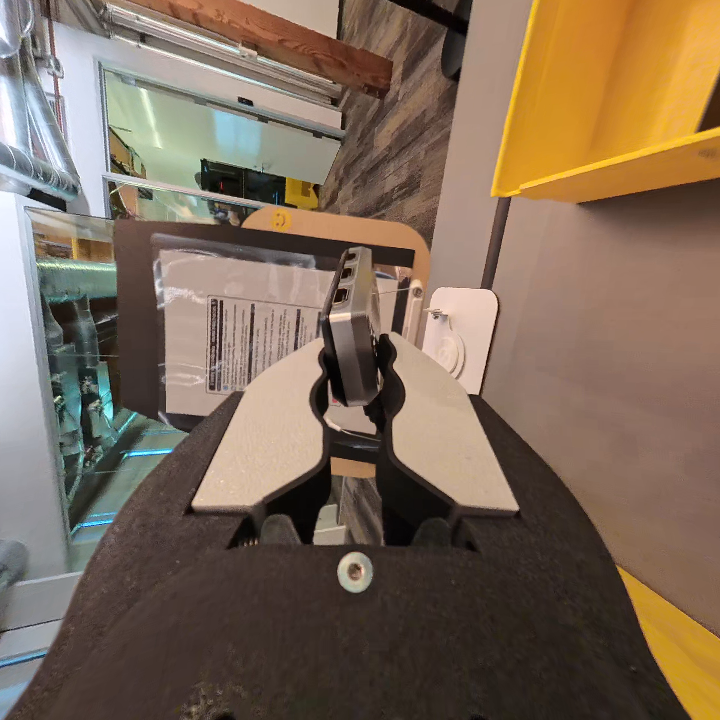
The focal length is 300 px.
Question: The point at 465,179 and the point at 383,159: which one is nearer to the camera?
Answer: the point at 465,179

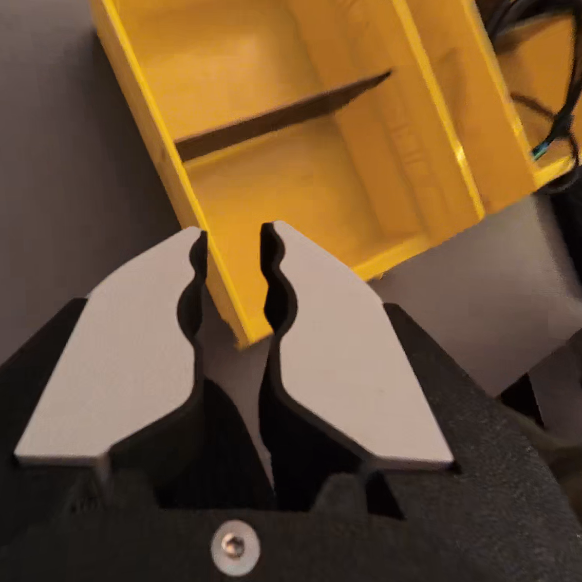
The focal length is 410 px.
Question: The point at 186,202 and the point at 172,196: which one is nearer to the camera?
Answer: the point at 186,202

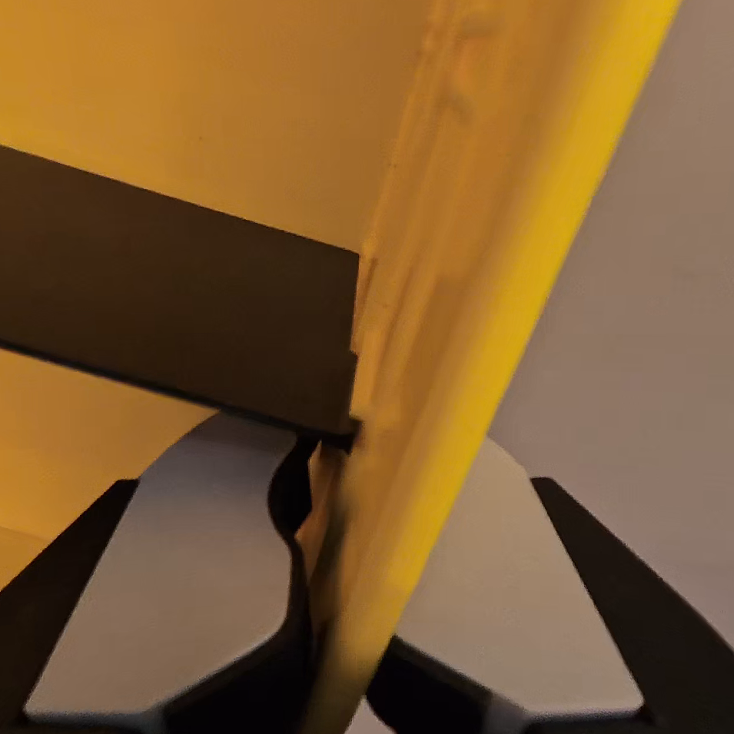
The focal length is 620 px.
Question: The point at 246,329 and the point at 725,654: which one is nearer to the camera?
Answer: the point at 725,654

